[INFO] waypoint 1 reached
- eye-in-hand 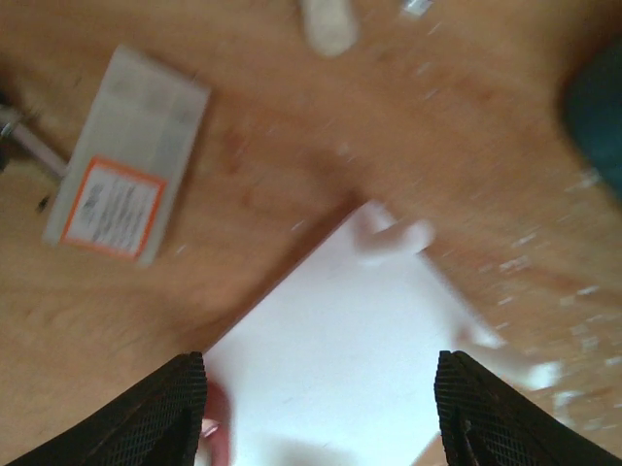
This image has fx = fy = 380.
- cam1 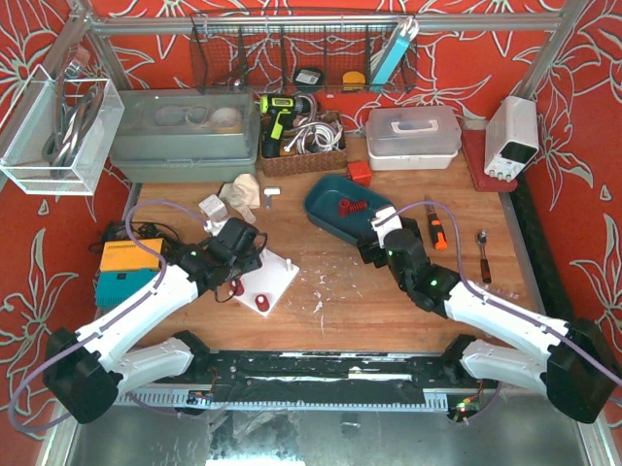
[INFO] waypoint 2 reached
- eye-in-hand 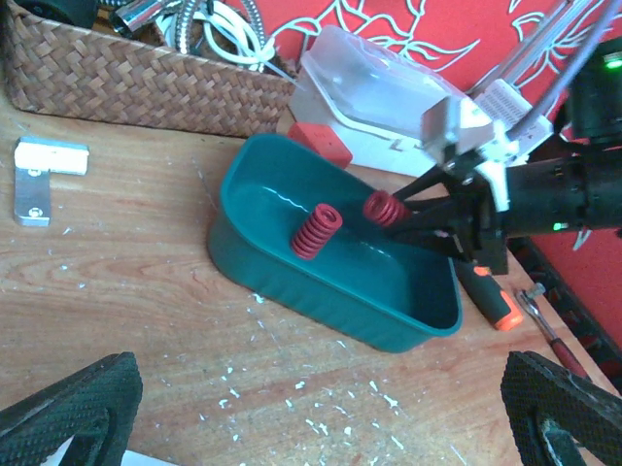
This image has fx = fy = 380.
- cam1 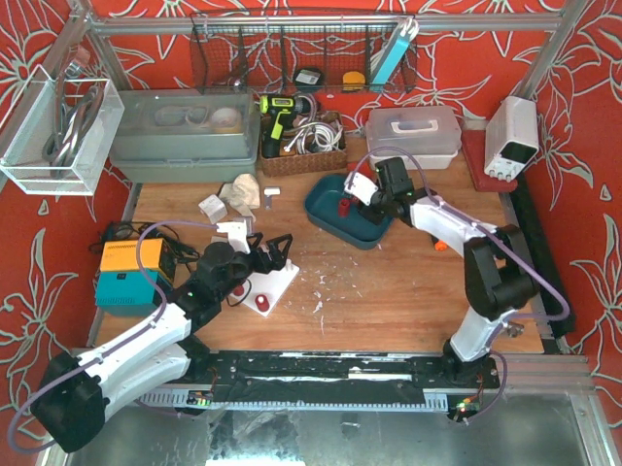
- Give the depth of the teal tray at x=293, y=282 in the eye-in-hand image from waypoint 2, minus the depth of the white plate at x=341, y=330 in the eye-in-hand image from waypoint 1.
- 0.092 meters
